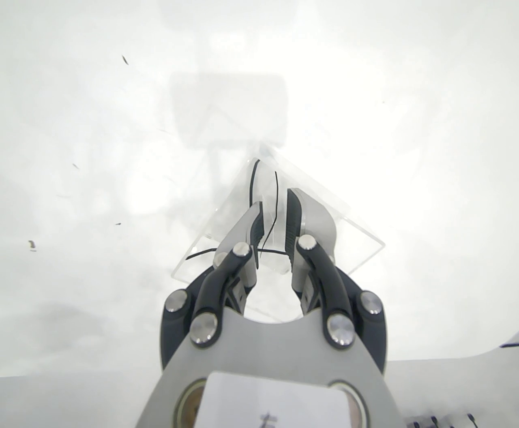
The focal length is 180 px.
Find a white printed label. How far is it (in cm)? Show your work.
Pixel: (233, 400)
Endpoints: (202, 399), (347, 399)
Apparent size = 347 − 202 = 145 px
Actual size ≈ 3.6 cm
Distance from the camera = focal length × actual size ÷ apparent size = 180 × 3.6 ÷ 145 = 4.5 cm
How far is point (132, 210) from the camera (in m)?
0.14
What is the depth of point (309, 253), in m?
0.08
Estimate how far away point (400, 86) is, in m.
0.11
